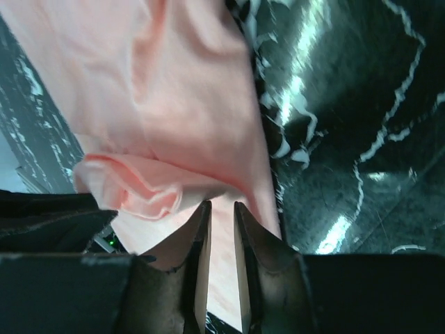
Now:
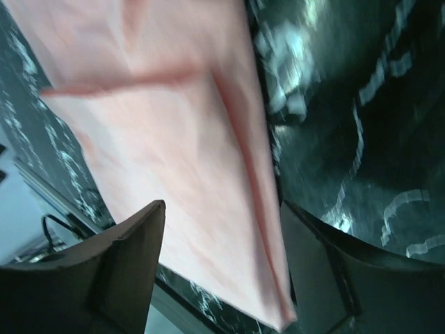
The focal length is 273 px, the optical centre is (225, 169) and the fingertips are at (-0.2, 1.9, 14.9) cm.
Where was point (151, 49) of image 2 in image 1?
[161, 100]
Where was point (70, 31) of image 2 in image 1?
[80, 68]
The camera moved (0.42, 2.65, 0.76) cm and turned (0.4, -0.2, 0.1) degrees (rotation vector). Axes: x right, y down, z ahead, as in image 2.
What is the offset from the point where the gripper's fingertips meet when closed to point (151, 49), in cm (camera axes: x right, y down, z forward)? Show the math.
In image 1: (161, 100)
Lens distortion: small
Without the rotation = (161, 100) rotated by (-0.4, 0.2, -0.1) degrees = (162, 102)
Shift in y = 102 - 49 = 53 px
Pixels from centre = 102 - 169 = -67 px
Depth = (focal length × move down - pixels from centre × move ahead) / shift = (273 × 2.65 - (-67) × 0.76) / 53 = (723.45 - (-50.92)) / 53 = 774.37 / 53 = 14.6 cm
Right of the camera = (x - centre x) × depth / focal length = (151 - 225) × 14.6 / 273 = -4.0 cm
Down from the camera = (y - centre y) × depth / focal length = (49 - 169) × 14.6 / 273 = -6.4 cm
From the fingertips = (right, down, depth) - fingertips = (-4.0, -6.4, 14.6) - (-0.2, 1.9, 14.9) = (-3.8, -8.3, -0.3) cm
Would closing now pinch that exact spot? no
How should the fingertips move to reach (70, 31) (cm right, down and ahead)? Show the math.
In image 1: (80, 68)
Lens distortion: small
Without the rotation = (80, 68) rotated by (-0.4, 0.2, -0.1) degrees = (81, 71)
Shift in y = 71 - 31 = 40 px
Pixels from centre = 71 - 169 = -98 px
Depth = (focal length × move down - pixels from centre × move ahead) / shift = (273 × 2.65 - (-98) × 0.76) / 40 = (723.45 - (-74.48)) / 40 = 797.93 / 40 = 19.9 cm
Right of the camera ≈ -11.4 cm
Down from the camera ≈ -10.2 cm
From the fingertips = (right, down, depth) - fingertips = (-11.4, -10.2, 19.9) - (-0.2, 1.9, 14.9) = (-11.2, -12.1, 5.0) cm
Would closing now pinch that exact spot? no
